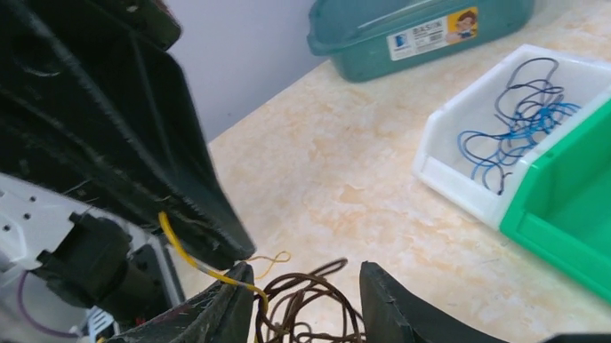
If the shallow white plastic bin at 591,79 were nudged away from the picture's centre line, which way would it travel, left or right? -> Right
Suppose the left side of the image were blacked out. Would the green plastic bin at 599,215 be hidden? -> No
